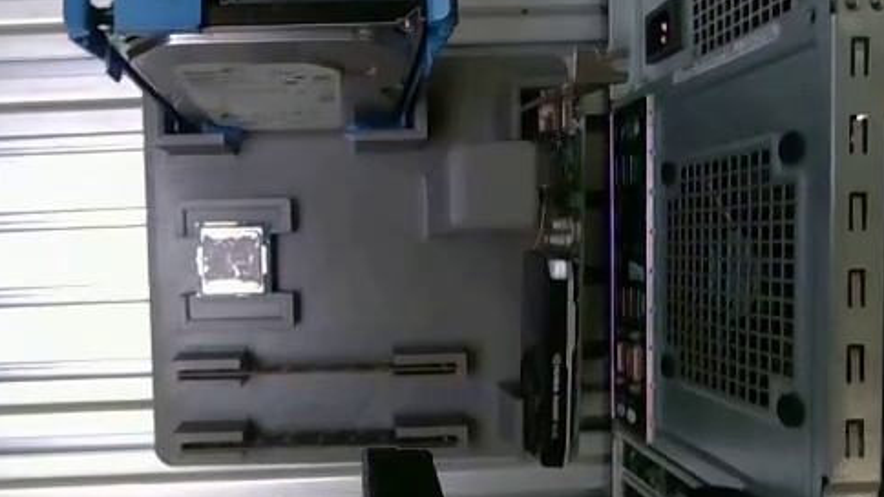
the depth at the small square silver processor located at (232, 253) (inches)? 14.0 inches.
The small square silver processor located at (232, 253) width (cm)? 3.5 centimeters.
